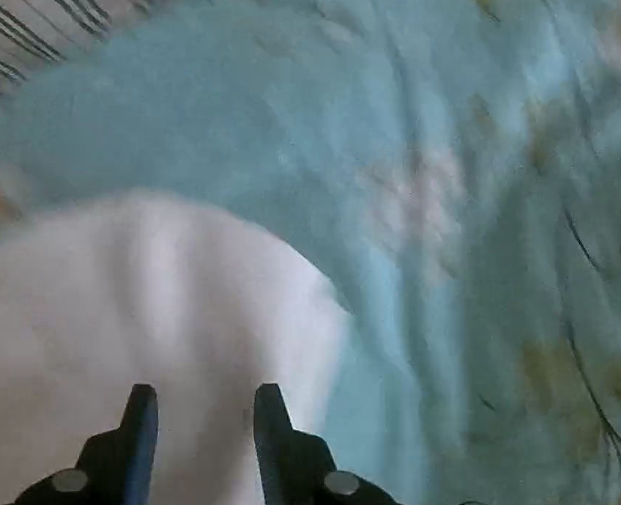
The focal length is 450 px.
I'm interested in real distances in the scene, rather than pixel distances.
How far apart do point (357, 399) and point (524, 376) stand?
7.6 cm

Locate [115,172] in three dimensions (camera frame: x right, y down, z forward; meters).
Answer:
(-0.150, -0.065, 0.326)

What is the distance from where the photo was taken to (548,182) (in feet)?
0.677

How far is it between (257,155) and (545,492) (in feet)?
0.782

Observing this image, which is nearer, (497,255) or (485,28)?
(497,255)

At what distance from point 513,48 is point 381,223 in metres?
0.140

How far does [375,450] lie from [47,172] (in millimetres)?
366

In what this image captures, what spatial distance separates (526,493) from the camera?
0.454 feet

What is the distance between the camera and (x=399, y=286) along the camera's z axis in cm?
21.9

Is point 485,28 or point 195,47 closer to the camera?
point 485,28

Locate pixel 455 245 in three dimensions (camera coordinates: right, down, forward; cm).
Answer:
(7.3, -0.4, 21.8)

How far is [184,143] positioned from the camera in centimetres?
30.5

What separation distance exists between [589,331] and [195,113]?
0.927 feet

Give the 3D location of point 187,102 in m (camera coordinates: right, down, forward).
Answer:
(-0.088, -0.115, 0.321)

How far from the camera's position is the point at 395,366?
19.8cm

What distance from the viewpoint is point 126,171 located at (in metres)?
0.320

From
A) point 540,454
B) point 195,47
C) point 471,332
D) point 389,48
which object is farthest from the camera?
point 195,47

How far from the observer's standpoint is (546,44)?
22.5 cm

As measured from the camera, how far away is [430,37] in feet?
0.862

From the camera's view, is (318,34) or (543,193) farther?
(318,34)

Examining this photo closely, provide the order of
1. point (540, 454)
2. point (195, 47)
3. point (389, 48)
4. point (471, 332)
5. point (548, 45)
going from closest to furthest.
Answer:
point (540, 454) < point (471, 332) < point (548, 45) < point (389, 48) < point (195, 47)

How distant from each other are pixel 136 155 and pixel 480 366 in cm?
27.8

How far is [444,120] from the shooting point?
245 mm
